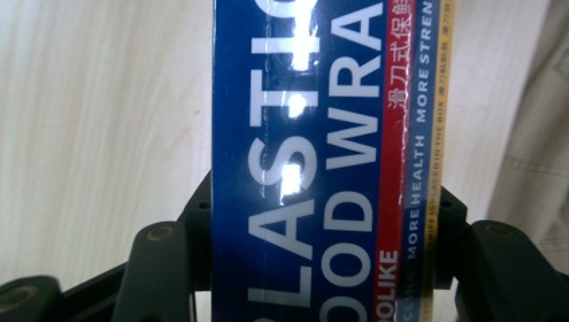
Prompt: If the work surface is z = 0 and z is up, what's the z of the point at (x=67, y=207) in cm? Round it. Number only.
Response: 0

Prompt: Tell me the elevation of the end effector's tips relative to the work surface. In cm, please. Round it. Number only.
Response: 10

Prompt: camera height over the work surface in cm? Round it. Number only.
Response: 21

